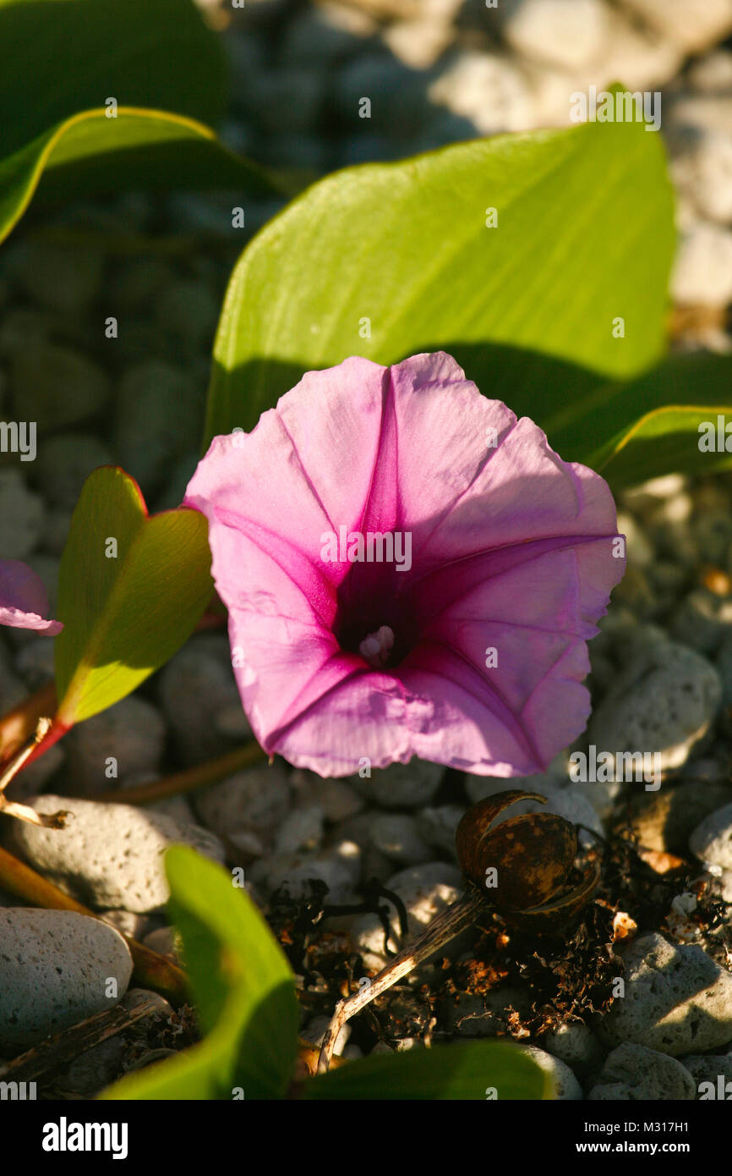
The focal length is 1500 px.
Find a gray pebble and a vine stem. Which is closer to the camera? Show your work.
Gray pebble: at (108, 850), depth ≈ 19.7 cm
Vine stem: at (404, 964), depth ≈ 17.6 cm
Depths: 17.6 < 19.7
Closer to the camera: vine stem
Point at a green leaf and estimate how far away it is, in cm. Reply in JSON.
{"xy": [461, 271], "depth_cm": 21.9}
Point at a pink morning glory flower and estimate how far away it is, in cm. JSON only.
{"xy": [406, 572], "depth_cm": 19.0}
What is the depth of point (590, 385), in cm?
22.7
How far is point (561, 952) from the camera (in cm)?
18.8
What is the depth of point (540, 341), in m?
0.224
